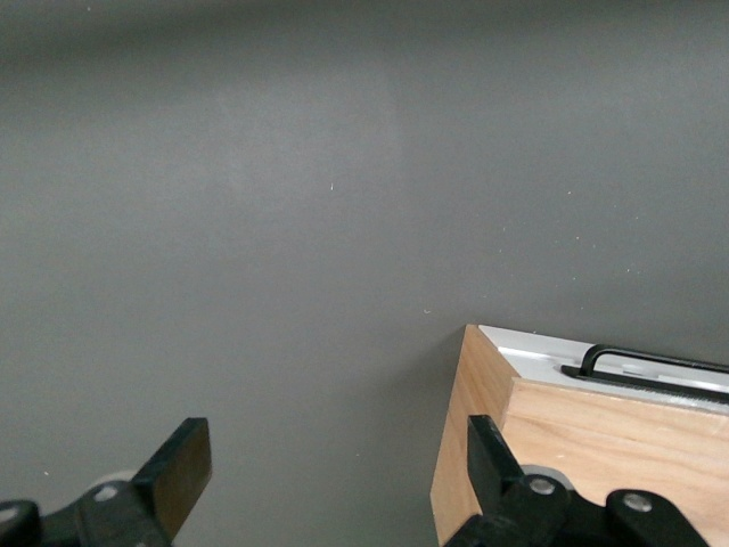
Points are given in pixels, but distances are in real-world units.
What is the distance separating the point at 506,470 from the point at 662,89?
61.6 cm

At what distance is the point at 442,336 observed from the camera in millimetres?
597

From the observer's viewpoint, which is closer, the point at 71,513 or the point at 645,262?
the point at 71,513

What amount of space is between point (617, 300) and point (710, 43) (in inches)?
13.08

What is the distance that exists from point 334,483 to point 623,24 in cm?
71.2

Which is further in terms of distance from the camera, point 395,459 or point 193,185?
point 395,459

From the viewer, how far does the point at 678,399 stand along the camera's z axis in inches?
16.16

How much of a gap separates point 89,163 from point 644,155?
71.7 cm

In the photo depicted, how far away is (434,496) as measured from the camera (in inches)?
23.52

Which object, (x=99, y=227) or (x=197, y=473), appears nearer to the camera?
(x=197, y=473)

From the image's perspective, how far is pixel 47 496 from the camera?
639mm

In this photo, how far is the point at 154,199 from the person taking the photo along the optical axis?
576 millimetres

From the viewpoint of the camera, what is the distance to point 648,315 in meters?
0.589

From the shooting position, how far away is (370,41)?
0.545 metres

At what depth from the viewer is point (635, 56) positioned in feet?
1.781

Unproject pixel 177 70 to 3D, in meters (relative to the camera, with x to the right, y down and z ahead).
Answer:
(-0.241, -0.263, 0.553)

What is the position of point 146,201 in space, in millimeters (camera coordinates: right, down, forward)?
(-291, -101, 576)

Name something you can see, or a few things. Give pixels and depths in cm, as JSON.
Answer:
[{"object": "handle", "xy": [649, 362], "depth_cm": 51.0}]
